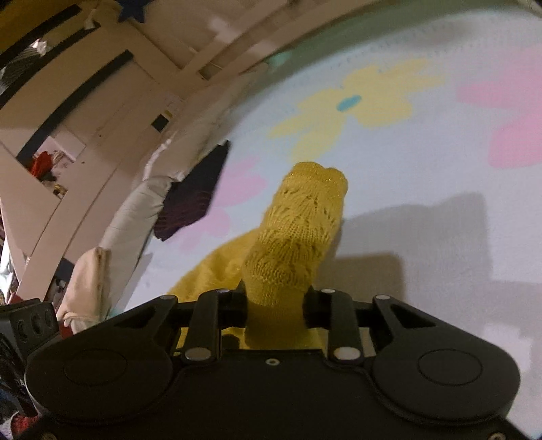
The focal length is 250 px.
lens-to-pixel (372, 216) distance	24 centimeters.
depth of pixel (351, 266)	23 centimeters.
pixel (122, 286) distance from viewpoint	58 centimeters.
